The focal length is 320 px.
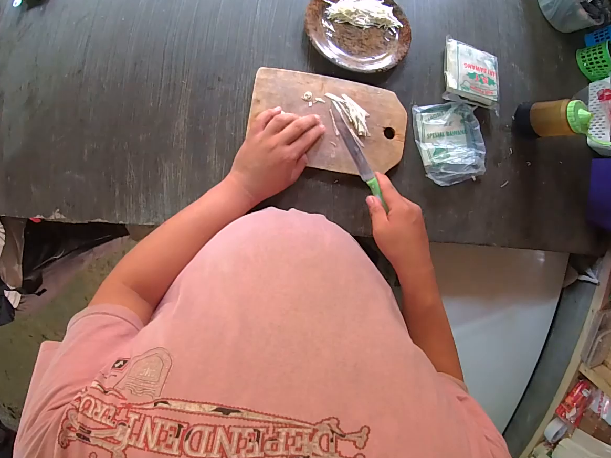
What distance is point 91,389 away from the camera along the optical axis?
0.184 meters

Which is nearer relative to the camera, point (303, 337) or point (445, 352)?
point (303, 337)

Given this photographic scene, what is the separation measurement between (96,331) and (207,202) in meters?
0.248

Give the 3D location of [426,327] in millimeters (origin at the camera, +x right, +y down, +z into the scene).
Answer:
(178, 141, 430)

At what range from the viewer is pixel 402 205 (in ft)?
1.503

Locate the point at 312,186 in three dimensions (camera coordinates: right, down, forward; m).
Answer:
(0.012, -0.074, 0.554)

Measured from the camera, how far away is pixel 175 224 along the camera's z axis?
439 mm

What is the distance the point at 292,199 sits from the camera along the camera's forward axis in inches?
21.60

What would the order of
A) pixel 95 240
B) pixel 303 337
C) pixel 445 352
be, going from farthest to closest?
pixel 95 240
pixel 445 352
pixel 303 337

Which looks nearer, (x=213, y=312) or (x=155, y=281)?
(x=213, y=312)

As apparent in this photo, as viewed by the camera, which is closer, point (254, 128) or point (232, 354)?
point (232, 354)

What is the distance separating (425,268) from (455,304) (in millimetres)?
389

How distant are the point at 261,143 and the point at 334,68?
0.202 m

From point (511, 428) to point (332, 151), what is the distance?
118.7 cm

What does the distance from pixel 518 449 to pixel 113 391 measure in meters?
1.312

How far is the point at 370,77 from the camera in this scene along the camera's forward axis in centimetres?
53.0

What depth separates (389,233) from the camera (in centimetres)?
45.1

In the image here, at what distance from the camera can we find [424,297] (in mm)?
433

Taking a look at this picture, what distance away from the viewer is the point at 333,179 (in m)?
0.561

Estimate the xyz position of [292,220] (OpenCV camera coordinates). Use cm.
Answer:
(-1.8, -1.2, 43.1)

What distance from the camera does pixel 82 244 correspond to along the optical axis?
912 millimetres

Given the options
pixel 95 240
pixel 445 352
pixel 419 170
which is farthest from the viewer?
pixel 95 240

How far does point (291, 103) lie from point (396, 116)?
0.610ft
